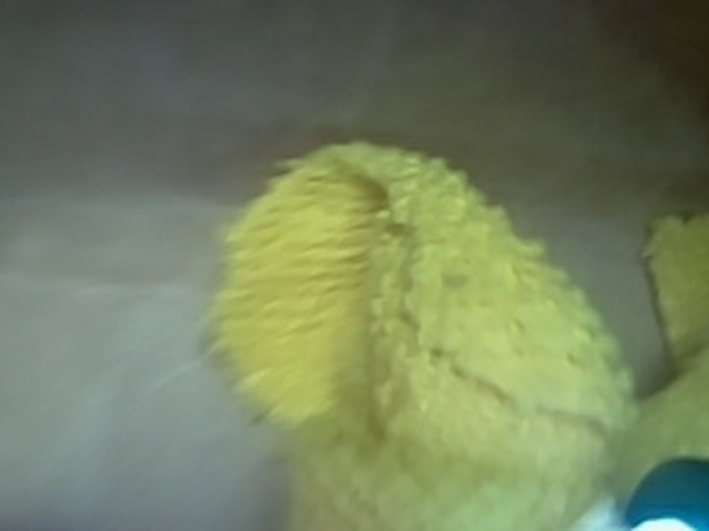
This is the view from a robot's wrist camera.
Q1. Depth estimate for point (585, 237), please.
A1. Maybe 9.8 cm.

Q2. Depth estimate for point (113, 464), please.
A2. Maybe 9.3 cm.

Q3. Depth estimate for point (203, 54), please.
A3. Maybe 9.3 cm.

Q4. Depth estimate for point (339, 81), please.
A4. Maybe 9.6 cm.

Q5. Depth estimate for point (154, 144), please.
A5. Maybe 9.6 cm.

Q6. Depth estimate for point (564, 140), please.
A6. Maybe 9.7 cm.

